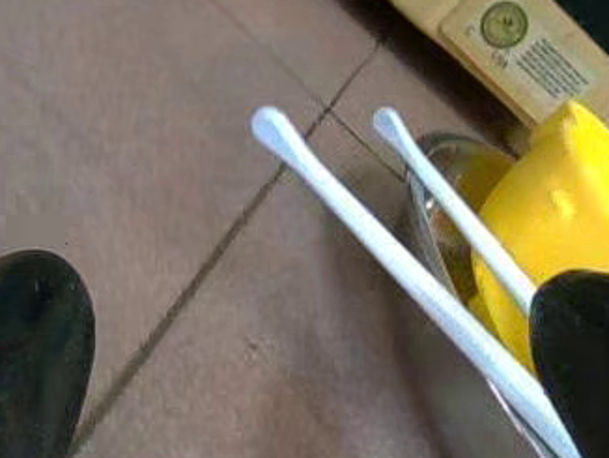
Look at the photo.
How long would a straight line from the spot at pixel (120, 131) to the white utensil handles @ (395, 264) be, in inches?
2.8 in

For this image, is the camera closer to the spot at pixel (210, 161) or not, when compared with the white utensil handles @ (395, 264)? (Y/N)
N

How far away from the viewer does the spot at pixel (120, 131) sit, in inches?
6.6 in

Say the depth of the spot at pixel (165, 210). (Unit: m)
0.160 m

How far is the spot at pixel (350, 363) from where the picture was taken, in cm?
16.8 cm

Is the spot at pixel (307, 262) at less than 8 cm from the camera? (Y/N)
N

